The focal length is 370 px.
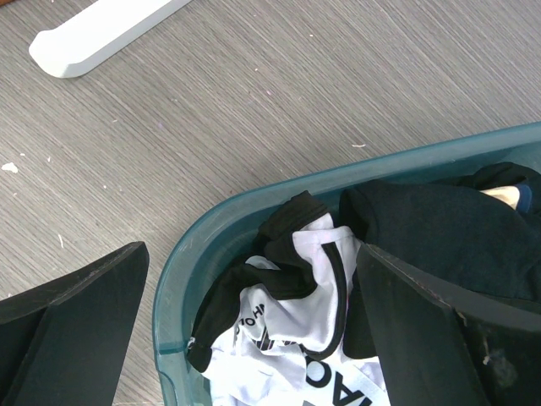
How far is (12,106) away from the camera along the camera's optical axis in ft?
0.858

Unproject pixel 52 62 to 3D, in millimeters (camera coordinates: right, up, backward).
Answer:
(-152, 98, -248)

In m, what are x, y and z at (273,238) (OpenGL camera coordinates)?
(0.002, -0.020, -0.212)

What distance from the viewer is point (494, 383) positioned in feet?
0.216

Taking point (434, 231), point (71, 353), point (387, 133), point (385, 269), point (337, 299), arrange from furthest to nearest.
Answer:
point (387, 133) → point (434, 231) → point (337, 299) → point (385, 269) → point (71, 353)

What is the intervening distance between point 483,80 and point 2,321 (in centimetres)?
39.7

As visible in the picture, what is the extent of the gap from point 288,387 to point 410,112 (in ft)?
0.815

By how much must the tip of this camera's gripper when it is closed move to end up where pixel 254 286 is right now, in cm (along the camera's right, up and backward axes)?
(-0.1, -3.1, -7.3)

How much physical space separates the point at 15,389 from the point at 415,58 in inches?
14.17

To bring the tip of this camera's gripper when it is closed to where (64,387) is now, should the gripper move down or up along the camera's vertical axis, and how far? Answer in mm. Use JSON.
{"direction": "down", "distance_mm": 24}

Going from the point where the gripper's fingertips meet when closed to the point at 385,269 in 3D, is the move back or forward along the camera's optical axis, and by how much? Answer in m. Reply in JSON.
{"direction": "back", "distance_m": 0.030}

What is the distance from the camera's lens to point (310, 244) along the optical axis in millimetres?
200

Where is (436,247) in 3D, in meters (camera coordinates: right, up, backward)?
(0.098, -0.026, -0.220)

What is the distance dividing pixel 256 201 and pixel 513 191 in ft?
0.552

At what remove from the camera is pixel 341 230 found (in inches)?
8.32

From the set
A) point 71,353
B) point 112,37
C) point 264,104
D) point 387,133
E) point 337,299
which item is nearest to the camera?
point 71,353

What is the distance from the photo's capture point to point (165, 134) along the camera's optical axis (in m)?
0.284

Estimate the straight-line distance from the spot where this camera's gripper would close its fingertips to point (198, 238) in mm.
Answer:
63

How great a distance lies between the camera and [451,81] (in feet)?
1.112

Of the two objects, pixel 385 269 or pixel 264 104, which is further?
pixel 264 104

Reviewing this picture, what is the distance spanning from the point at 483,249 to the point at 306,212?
0.117 meters

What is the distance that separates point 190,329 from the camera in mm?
208

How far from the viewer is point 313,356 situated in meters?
0.201

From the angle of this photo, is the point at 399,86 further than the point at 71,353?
Yes

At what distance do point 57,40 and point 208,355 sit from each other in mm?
236

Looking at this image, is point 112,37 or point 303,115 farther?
point 303,115

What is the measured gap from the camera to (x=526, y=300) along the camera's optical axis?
24.8 cm
